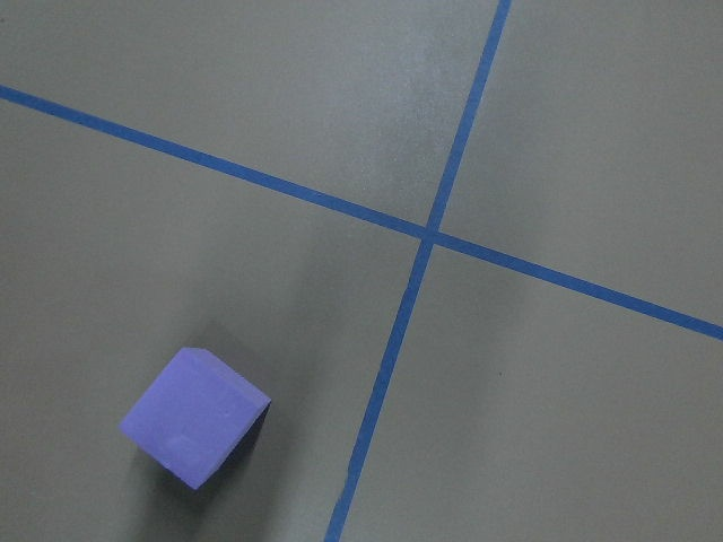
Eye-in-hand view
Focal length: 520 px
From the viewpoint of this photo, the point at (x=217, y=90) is 41 cm away.
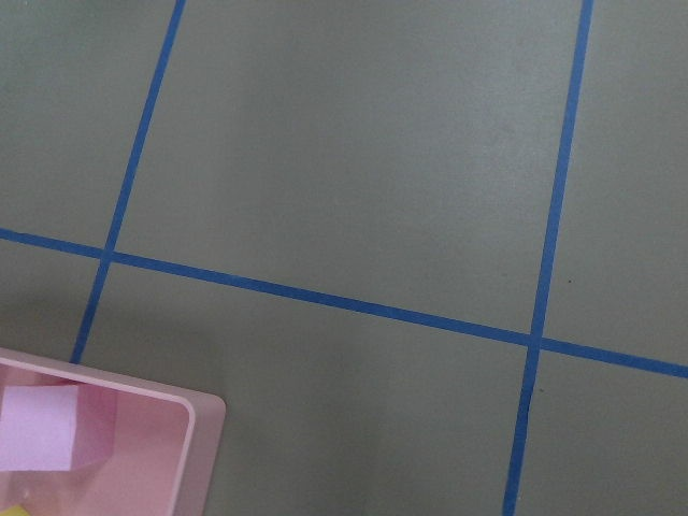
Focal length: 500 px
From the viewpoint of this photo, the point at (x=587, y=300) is 42 cm away.
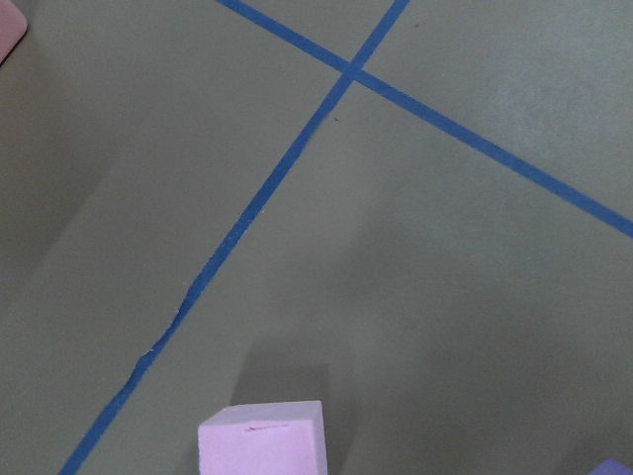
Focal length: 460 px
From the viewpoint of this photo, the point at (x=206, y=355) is 31 cm away.
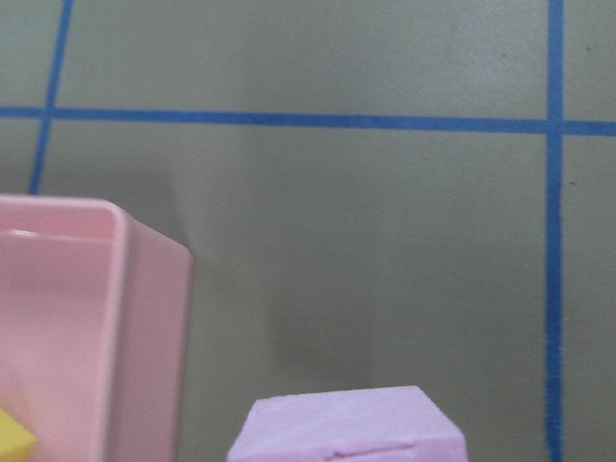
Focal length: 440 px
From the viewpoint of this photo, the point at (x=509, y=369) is 27 cm away.
